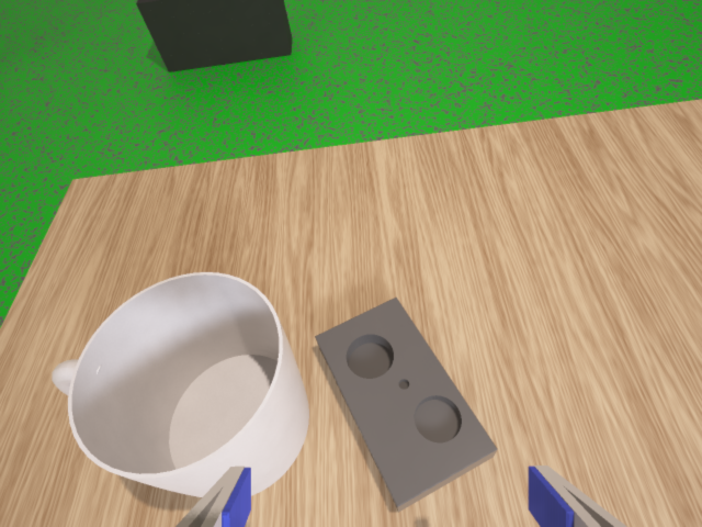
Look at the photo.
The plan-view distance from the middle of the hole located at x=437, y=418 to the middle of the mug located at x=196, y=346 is 4 inches.
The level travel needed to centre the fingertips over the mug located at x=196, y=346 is 4 inches.
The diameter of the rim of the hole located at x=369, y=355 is 1 inch.
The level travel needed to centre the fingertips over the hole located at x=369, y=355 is 3 inches.
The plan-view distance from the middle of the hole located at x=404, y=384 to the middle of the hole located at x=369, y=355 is 1 inch.
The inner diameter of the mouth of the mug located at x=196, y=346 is 3 inches.
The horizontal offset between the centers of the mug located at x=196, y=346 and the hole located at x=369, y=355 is 3 inches.
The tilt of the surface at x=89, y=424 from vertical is 1 degree.
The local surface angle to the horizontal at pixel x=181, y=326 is 87 degrees.
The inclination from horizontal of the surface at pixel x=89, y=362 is 89 degrees.
